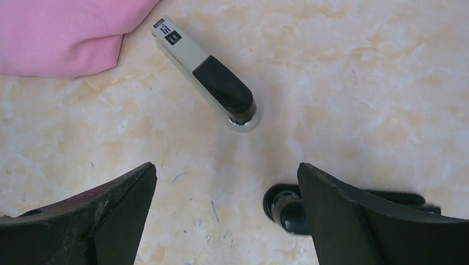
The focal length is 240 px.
[request] In this wrist-cam shot, is the pink cloth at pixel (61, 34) right of the fingers? Yes or no?
[reply] no
[request] From this vantage point, how far off is the pink cloth? No need to be exact.
[reply] The depth is 25 cm.
